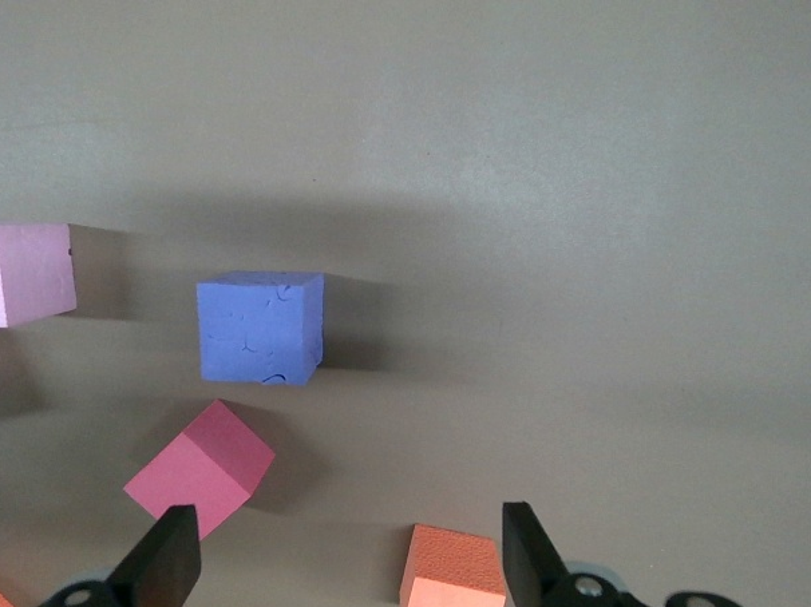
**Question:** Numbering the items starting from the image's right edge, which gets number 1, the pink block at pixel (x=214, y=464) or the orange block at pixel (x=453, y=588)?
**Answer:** the orange block

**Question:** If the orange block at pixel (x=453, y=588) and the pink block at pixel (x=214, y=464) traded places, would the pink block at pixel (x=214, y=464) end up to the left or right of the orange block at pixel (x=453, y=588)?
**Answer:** right

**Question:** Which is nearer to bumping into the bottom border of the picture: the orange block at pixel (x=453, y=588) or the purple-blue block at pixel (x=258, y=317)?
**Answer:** the orange block

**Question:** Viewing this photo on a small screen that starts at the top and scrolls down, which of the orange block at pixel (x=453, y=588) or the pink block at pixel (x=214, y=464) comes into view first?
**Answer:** the pink block

